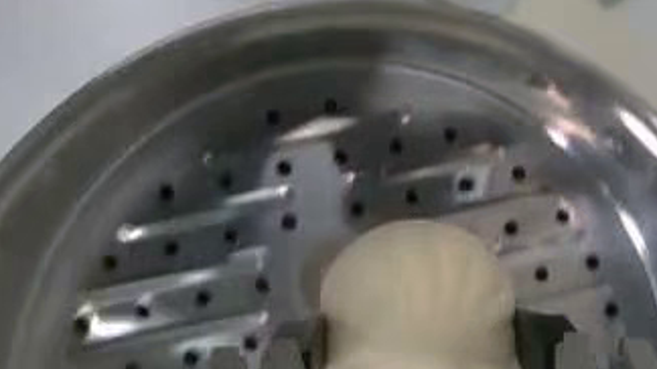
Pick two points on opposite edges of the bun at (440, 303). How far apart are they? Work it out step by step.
Actual size: about 6.8 cm
Endpoints: (321, 306), (514, 302)
Size in pixels = sqrt((514 - 321)^2 + (306 - 302)^2) = 193 px
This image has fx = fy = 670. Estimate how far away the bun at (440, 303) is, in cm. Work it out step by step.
Distance from the camera = focal length * actual size / size in pixels = 670 * 6.8 / 193 = 23.6 cm
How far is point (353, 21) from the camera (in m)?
0.247
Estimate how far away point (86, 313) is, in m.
0.272
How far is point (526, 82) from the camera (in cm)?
26.6
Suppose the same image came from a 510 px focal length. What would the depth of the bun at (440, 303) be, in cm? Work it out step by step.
Distance from the camera = focal length * actual size / size in pixels = 510 * 6.8 / 193 = 18.0 cm
